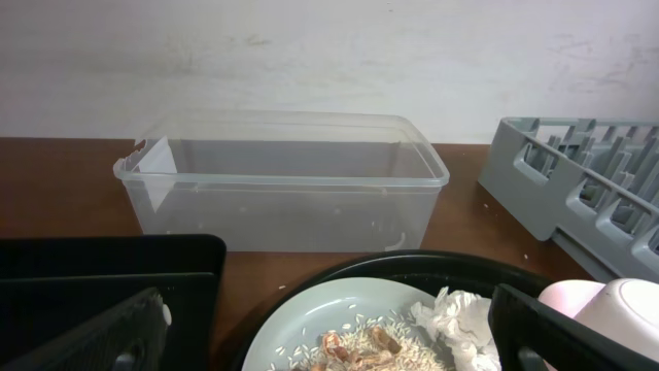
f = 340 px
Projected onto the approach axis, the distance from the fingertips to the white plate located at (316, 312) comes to 0.137 meters.
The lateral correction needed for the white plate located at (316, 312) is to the left.
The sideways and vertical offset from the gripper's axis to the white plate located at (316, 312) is 0.011 meters left and 0.149 meters down.
